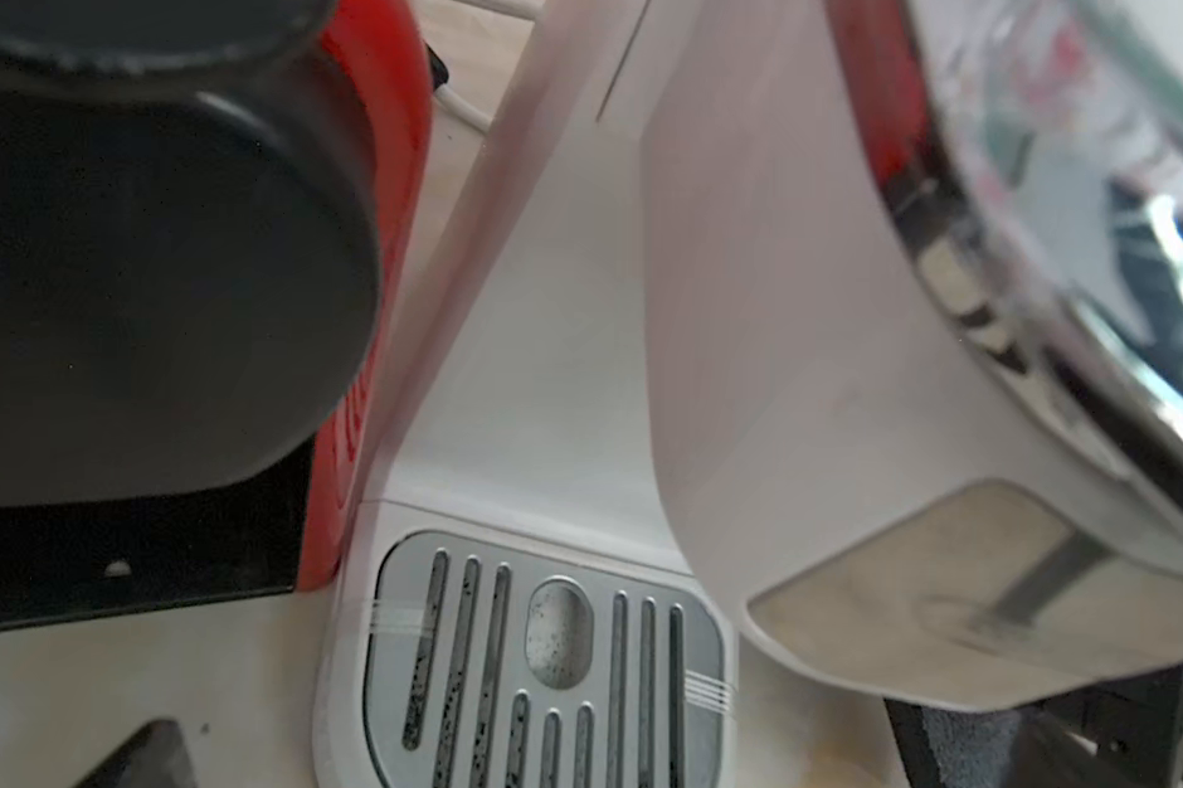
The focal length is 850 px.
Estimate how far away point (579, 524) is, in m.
0.25
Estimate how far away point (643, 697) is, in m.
0.23
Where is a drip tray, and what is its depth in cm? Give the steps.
Location: (543, 682)
Edges: (365, 679), (721, 732)
Size in the image = √((721 − 365)² + (732 − 679)²) = 360 px
Real size ≈ 9.9 cm
Distance from the camera = focal length × real size ÷ size in the image = 850 × 9.9 ÷ 360 = 23.4 cm
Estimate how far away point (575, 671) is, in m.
0.23
